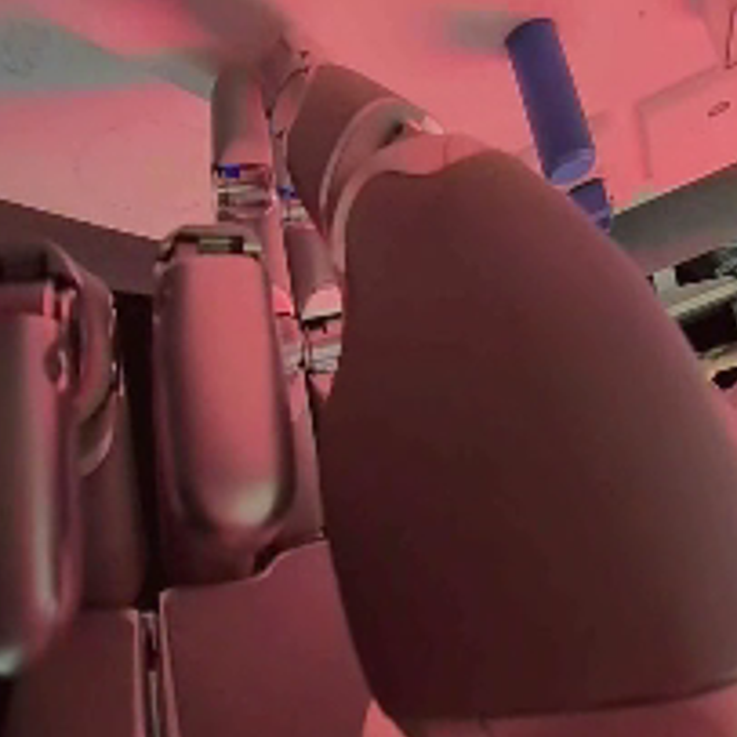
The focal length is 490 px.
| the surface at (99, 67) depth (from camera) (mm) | 126 |
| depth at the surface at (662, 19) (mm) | 137 |
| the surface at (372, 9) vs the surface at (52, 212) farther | surface at (52, 212) |
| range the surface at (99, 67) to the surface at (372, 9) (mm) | 85 |
